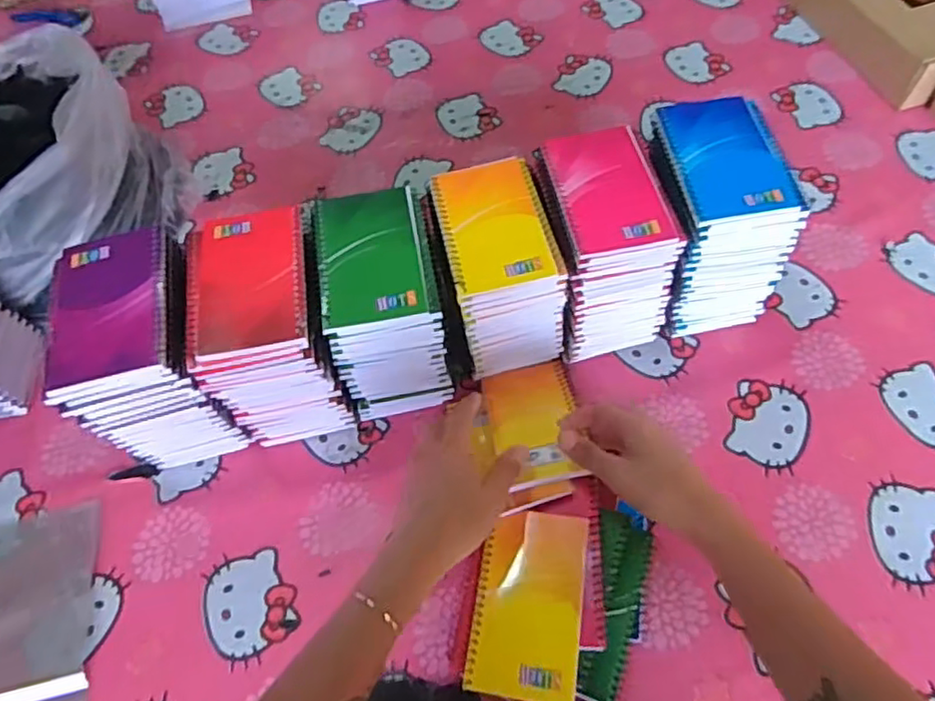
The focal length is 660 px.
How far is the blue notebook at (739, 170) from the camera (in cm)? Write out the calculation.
Edges: (657, 110), (806, 209)
True size ≈ 15.0 cm
Size in pixels = sqrt((806 - 657)^2 + (209 - 110)^2) = 179 px
Depth = focal length * true size / size in pixels = 660 * 15.0 / 179 = 55.3 cm
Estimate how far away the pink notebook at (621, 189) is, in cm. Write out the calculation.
Edges: (596, 131), (641, 265)
True size ≈ 12.0 cm
Size in pixels = sqrt((641 - 596)^2 + (265 - 131)^2) = 141 px
Depth = focal length * true size / size in pixels = 660 * 12.0 / 141 = 56.2 cm
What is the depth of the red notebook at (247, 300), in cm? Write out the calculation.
Edges: (247, 213), (247, 366)
True size ≈ 12.0 cm
Size in pixels = 366 - 213 = 153 px
Depth = focal length * true size / size in pixels = 660 * 12.0 / 153 = 51.8 cm
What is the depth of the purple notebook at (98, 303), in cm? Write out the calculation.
Edges: (158, 231), (49, 398)
True size ≈ 15.3 cm
Size in pixels = sqrt((158 - 49)^2 + (398 - 231)^2) = 199 px
Depth = focal length * true size / size in pixels = 660 * 15.3 / 199 = 50.7 cm
